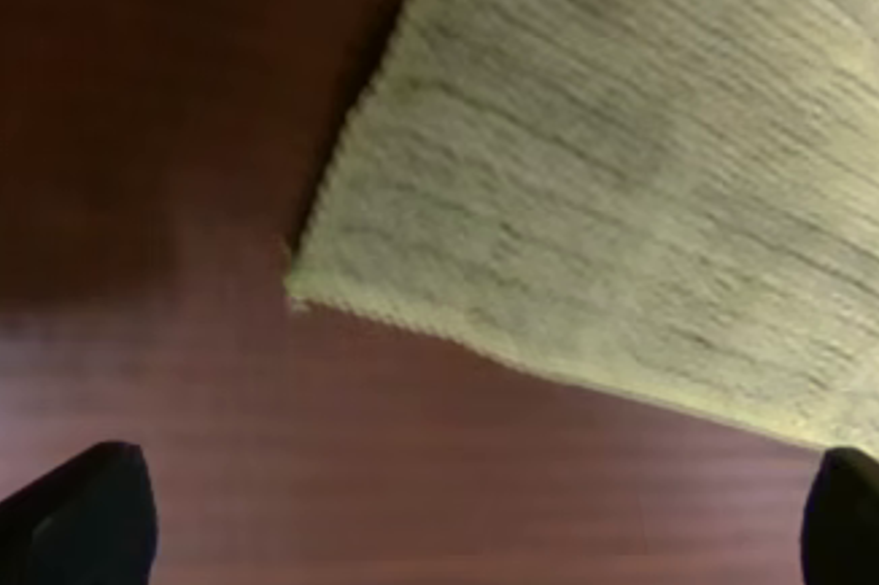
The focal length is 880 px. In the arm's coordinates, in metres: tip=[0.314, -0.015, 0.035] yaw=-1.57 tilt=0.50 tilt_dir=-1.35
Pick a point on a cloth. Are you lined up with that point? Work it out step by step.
Cloth: pixel (783, 163)
Spot straight below the gripper: (315, 301)
Offset right in the image ≈ 0.096 m
Offset up in the image ≈ 0.009 m
Image right, in the arm's axes = (cos(yaw), sin(yaw)) = (cos(-1.57), sin(-1.57)) = (0.001, -1.000)
Image up, in the arm's axes = (-sin(yaw), cos(yaw)) = (1.000, 0.001)
Move = offset right × image right + offset up × image up = 0.096 × (0.001, -1.000) + 0.009 × (1.000, 0.001) = (0.009, -0.096) m
Target = tip + move = (0.314, -0.015) + (0.009, -0.096) = (0.323, -0.111) m
Distance to move = √(0.009² + (-0.096)²) = 0.096 m
Lined up (within 0.02 m)? 0.096 ≥ 0.02, so no
